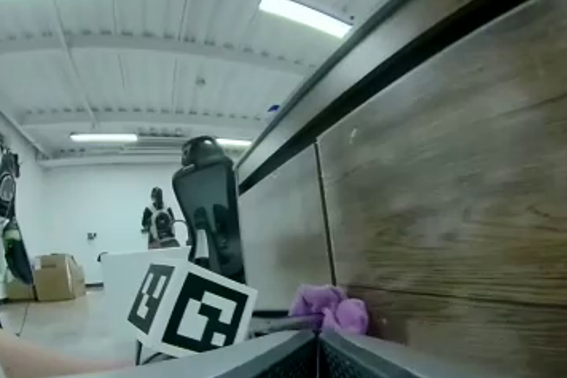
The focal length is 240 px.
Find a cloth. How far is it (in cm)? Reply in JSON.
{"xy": [341, 315], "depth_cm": 26.3}
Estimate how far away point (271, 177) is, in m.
0.453
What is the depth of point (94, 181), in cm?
374.6
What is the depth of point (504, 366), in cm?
13.5
